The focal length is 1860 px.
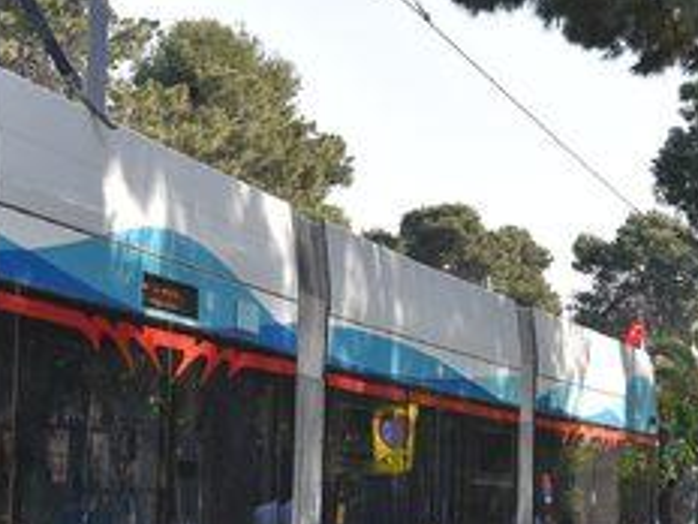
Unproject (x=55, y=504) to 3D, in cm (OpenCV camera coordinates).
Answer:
(-132, 109, 824)

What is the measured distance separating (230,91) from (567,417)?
28.7 meters

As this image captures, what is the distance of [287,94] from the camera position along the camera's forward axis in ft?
159

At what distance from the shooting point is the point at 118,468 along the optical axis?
8.89 meters

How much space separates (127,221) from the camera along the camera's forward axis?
9083 mm

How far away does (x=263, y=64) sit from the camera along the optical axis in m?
47.4

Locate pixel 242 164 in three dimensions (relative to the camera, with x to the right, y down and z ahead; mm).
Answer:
(-2499, -2280, 43443)

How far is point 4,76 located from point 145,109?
3076 centimetres

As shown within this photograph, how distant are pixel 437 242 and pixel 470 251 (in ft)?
4.52

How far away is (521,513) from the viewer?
50.7ft

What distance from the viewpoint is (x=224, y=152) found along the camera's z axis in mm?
42263

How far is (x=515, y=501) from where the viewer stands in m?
15.3

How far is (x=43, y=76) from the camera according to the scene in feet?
121

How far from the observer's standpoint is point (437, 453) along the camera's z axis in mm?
13441

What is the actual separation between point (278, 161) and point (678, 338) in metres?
22.1

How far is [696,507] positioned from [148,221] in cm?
4778

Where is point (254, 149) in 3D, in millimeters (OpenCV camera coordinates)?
(-2236, -2649, 43793)
